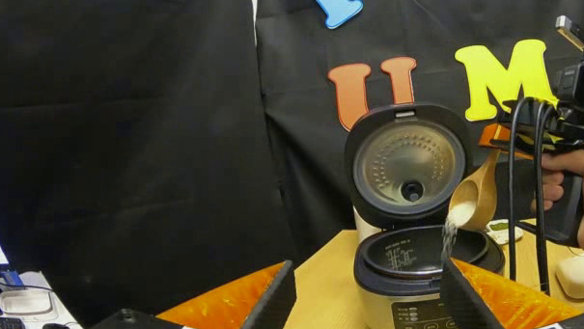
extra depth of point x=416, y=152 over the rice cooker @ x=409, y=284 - 132 mm
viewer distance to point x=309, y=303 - 575 mm
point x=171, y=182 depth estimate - 919 mm
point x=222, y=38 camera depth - 1026 mm
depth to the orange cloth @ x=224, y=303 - 117 mm
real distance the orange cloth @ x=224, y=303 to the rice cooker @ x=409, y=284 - 308 mm
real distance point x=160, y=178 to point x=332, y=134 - 609 mm
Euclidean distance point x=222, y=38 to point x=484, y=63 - 942 mm
